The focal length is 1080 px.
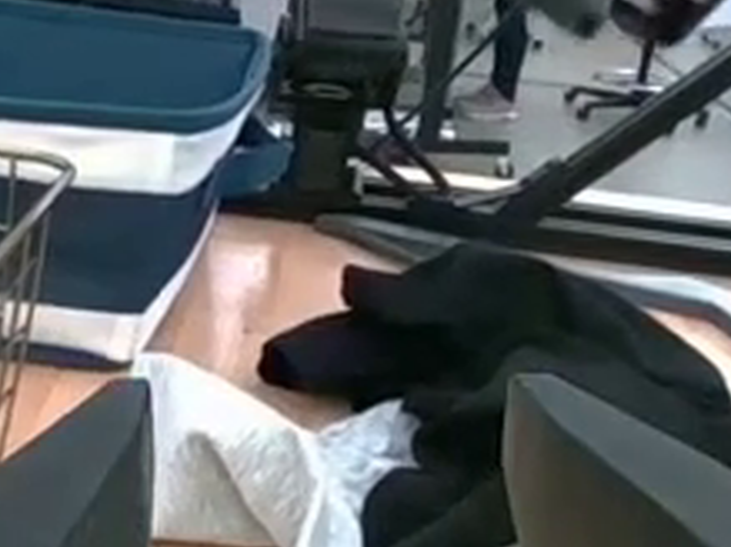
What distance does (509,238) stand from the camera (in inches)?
30.22

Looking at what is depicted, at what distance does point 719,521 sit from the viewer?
0.08 meters

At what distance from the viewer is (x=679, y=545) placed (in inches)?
3.04

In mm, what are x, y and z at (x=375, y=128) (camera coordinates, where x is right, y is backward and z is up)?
(5, -778, 104)

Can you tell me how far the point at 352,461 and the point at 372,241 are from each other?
301 millimetres

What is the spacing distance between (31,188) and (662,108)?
44.9 centimetres

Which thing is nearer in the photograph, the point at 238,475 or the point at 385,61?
the point at 238,475

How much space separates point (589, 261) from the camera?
0.77 meters

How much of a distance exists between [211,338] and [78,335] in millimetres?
83

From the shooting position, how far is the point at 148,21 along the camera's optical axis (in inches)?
26.68

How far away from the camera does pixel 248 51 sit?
0.68m

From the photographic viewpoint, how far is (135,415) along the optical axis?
9.3 centimetres

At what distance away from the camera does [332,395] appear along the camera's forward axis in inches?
20.04

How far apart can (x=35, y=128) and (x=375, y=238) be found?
0.32m

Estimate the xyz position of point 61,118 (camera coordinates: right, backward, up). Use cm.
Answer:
(-12.7, -43.8, 6.5)

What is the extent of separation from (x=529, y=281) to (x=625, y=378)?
64 millimetres

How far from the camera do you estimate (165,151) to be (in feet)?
1.48

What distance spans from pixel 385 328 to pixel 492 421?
0.332 feet

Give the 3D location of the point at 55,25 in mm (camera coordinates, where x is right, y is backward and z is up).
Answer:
(-203, -682, 163)
